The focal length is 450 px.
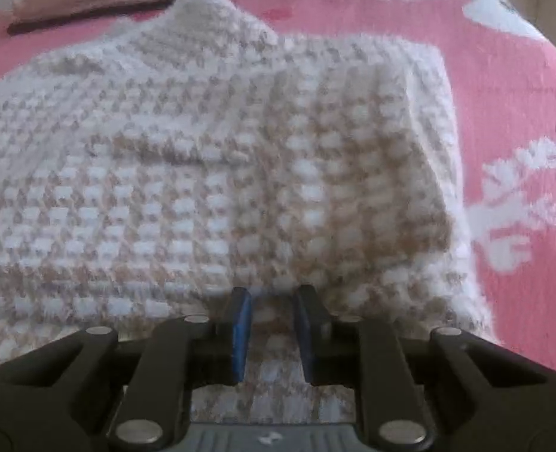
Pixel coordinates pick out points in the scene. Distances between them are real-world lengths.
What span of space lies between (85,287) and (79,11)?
1.535 ft

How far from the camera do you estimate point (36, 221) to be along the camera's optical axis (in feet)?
0.562

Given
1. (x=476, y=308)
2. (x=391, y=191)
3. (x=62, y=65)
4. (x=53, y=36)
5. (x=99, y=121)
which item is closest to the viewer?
(x=476, y=308)

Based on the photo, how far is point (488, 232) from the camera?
6.94 inches

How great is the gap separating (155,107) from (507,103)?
0.210 meters

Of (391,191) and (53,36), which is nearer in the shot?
(391,191)

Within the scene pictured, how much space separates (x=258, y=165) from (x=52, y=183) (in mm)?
95

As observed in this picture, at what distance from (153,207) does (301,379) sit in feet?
0.301

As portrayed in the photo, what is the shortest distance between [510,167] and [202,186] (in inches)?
5.93

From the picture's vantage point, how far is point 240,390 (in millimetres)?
123

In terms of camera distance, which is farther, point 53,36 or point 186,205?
point 53,36

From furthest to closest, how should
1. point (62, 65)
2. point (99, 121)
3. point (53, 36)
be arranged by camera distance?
point (53, 36) → point (62, 65) → point (99, 121)

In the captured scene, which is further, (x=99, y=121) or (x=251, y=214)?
(x=99, y=121)

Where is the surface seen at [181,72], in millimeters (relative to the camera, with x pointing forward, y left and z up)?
(245, 56, 89)

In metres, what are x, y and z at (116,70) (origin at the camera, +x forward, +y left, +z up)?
(0.286, 0.113, 0.107)

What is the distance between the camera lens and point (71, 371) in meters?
0.070

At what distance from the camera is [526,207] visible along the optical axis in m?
0.183

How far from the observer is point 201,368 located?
0.090 m

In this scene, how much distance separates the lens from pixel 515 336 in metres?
0.141

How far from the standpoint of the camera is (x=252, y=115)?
209 mm

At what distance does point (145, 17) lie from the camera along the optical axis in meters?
0.466

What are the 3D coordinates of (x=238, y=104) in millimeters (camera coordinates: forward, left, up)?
(217, 20, 60)

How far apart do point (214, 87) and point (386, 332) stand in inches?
6.99
